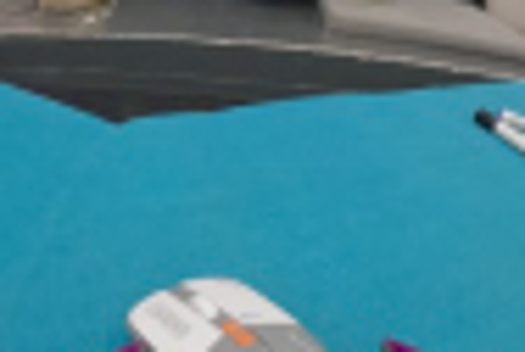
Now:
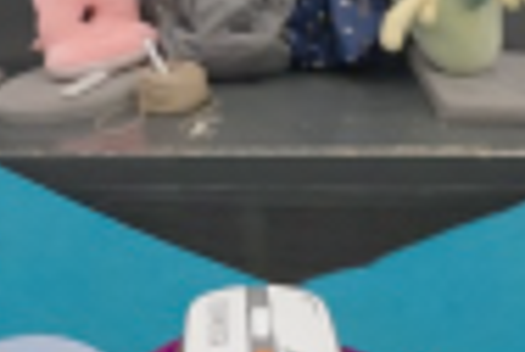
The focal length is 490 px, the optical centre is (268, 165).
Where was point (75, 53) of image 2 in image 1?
out of view
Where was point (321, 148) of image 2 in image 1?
[198, 36]
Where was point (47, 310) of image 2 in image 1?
out of view
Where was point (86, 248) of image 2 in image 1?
out of view
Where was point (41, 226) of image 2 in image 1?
out of view
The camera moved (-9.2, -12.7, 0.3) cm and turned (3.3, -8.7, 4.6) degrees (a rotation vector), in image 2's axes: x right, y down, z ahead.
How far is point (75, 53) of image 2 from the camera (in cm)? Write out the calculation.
Match in image 1: out of view, so can't triangulate
Estimated depth ≈ 110.0 cm
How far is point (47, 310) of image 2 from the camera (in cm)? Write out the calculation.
Match in image 1: out of view, so can't triangulate
Estimated depth ≈ 42.9 cm
